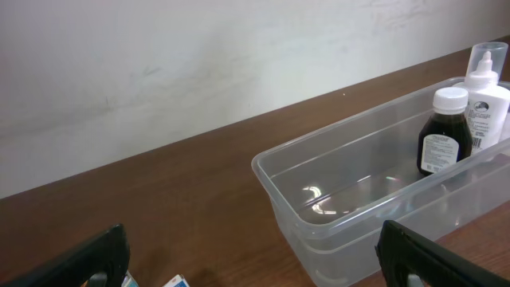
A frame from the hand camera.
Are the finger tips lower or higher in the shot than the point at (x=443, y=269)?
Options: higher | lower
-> higher
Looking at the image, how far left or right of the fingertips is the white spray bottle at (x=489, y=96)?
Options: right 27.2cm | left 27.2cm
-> right 27.2cm
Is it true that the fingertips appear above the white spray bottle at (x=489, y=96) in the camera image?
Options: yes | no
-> no
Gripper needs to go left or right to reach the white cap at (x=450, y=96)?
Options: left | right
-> right
